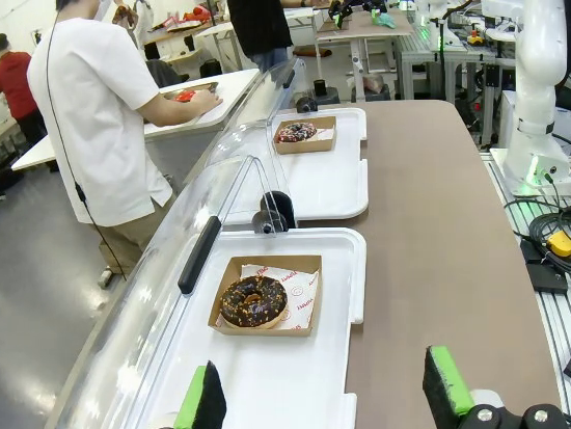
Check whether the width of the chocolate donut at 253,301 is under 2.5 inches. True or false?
false
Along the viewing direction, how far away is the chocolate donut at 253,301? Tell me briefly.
20.1 inches.
